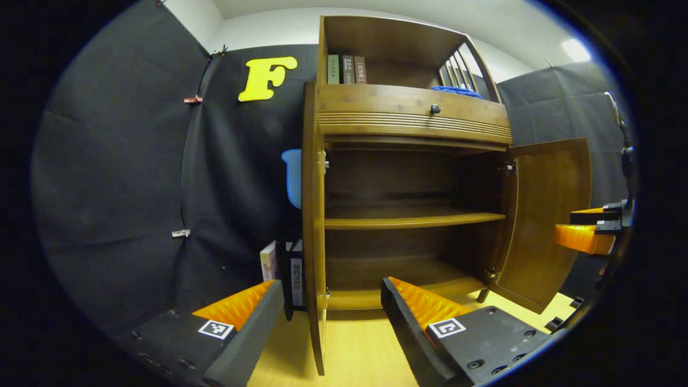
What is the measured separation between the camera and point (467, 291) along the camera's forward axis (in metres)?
0.500

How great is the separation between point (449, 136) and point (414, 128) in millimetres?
96

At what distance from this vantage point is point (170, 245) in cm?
61.8

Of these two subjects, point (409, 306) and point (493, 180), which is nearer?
point (409, 306)

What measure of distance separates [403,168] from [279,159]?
0.548m

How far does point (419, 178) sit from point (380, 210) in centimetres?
27.6

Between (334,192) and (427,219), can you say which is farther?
(334,192)

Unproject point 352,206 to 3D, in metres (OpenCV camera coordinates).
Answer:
(0.034, 0.059, 0.782)

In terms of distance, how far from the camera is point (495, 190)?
513mm

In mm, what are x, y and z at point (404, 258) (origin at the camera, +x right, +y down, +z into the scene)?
(283, 340, 869)

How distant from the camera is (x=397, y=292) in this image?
12.3 cm

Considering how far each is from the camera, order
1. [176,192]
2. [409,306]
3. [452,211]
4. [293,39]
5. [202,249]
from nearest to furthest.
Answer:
[409,306], [452,211], [176,192], [202,249], [293,39]

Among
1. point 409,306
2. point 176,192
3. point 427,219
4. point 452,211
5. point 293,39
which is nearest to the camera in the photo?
point 409,306

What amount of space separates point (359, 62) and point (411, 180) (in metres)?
0.602

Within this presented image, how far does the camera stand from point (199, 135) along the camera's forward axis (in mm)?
765

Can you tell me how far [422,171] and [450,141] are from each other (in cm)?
36.9

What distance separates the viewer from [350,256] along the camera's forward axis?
2.823 ft

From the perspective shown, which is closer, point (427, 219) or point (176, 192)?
point (427, 219)

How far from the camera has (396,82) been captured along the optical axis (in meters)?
0.824

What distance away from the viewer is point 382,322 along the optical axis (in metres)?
0.520

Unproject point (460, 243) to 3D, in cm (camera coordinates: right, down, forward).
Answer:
(49.7, 24.4, 74.0)

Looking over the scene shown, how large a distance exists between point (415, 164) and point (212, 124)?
38.47 inches

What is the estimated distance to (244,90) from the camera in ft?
2.680
